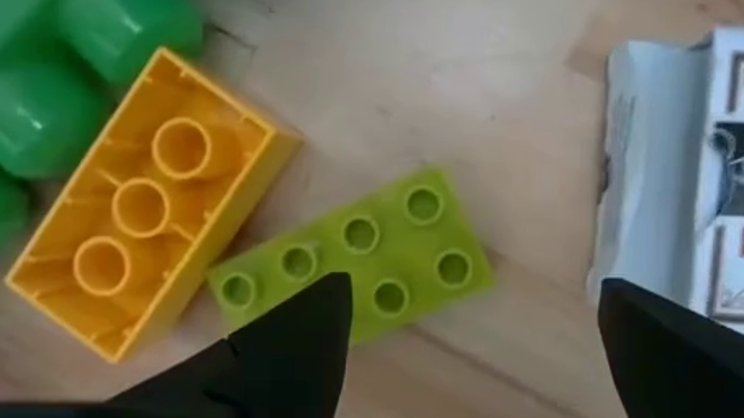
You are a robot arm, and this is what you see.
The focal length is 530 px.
(1) If the gripper ignored the item closer to the image's bottom edge, which of the green brick located at (15, 72) or the yellow brick located at (148, 199) would it pick?
Solution: the green brick
(2) Which side of the green brick located at (15, 72) do I put my fingers on to slide it farther from the gripper, left or right, in the camera view?
Solution: right
(3) Moving a pointer rightward across the image, is the green brick located at (15, 72) reached after the yellow brick located at (148, 199)?
Solution: no
(4) In image coordinates where y increases downward, which object has the bigger y value: the green brick located at (15, 72) or the yellow brick located at (148, 199)?
Solution: the yellow brick
(5) If this photo were mirrored left to right, would the yellow brick located at (148, 199) end up on the right half?
Solution: yes
